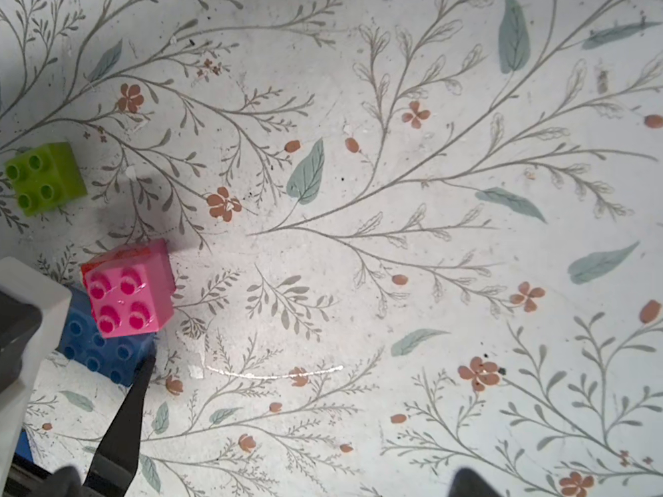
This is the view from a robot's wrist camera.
1. Holding the lime green brick seen at (44, 177) in place, does the gripper have to shift left to align with it horizontally?
Options: Yes | No
Yes
2. If the gripper moves 120 mm straight forward, do its fingertips undershoot the position level with the lime green brick seen at (44, 177)?
Options: No | Yes
Yes
